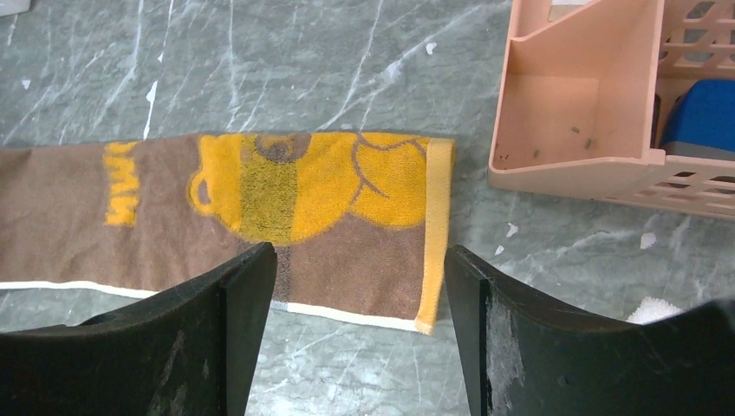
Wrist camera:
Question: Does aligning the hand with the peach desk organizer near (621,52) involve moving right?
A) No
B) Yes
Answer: B

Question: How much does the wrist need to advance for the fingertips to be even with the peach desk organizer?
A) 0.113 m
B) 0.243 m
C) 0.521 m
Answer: A

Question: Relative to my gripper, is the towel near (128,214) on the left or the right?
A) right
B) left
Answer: B

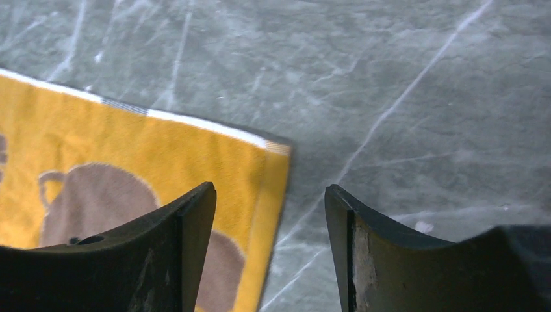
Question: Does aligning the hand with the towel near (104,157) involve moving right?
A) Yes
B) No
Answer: B

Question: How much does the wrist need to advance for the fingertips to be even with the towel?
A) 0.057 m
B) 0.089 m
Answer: A

